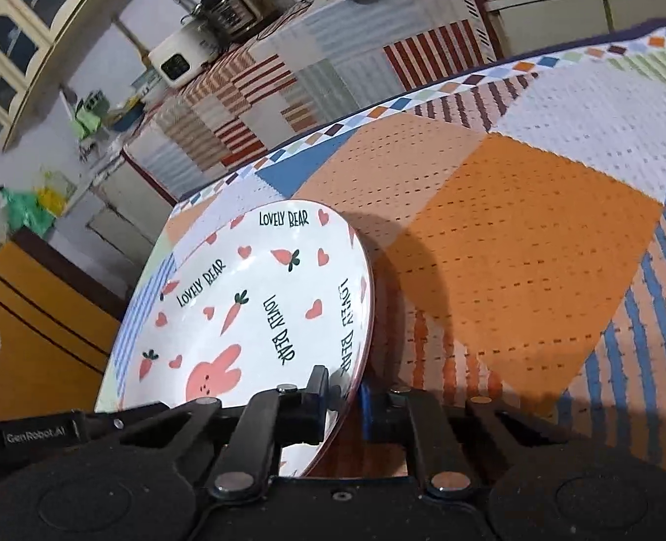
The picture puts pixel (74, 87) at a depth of 1.43 metres.
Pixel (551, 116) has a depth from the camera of 0.19 metres.
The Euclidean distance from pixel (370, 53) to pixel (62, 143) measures 2.02 metres.
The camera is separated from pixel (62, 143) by 1.76 metres.
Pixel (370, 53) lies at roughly 0.89 metres from the camera.
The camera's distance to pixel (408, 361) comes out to 0.16 metres.
